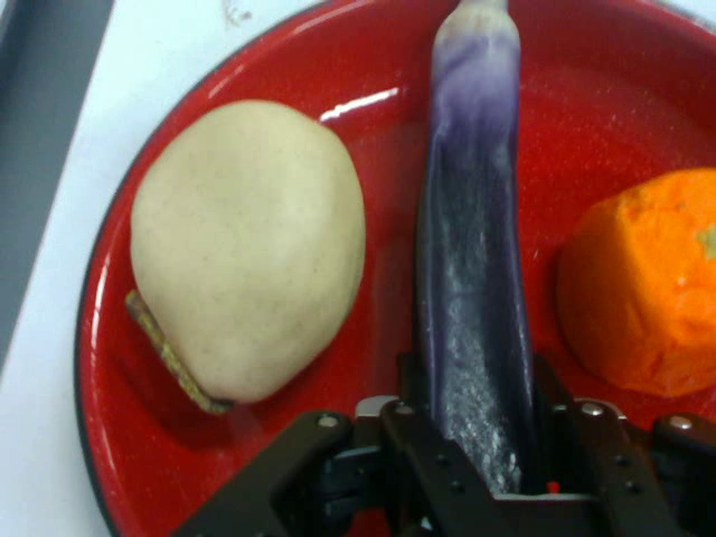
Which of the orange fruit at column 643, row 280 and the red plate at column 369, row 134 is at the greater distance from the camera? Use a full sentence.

Comparing the red plate at column 369, row 134 and the orange fruit at column 643, row 280, the more distant object is the red plate.

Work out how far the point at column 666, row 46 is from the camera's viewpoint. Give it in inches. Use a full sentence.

The range from the camera to the point at column 666, row 46 is 8.8 inches.

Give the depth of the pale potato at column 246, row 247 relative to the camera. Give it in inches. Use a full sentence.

The distance between the lens and the pale potato at column 246, row 247 is 7.2 inches.

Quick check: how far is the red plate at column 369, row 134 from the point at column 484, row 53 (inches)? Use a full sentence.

The straight-line distance between the red plate at column 369, row 134 and the point at column 484, row 53 is 2.5 inches.

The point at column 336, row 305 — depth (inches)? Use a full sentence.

Relative to the camera, the point at column 336, row 305 sits at a depth of 7.9 inches.

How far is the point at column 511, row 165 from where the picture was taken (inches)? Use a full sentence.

Judging by eye, the point at column 511, row 165 is 7.9 inches from the camera.

